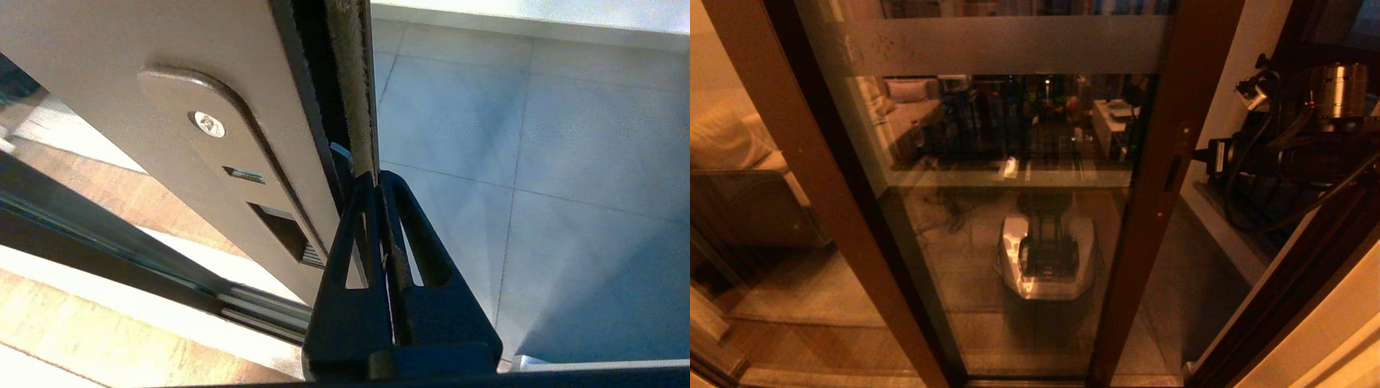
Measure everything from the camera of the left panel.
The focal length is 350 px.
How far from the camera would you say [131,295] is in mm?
1386

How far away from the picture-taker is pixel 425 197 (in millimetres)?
1322

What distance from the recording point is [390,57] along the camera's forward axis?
5.379ft
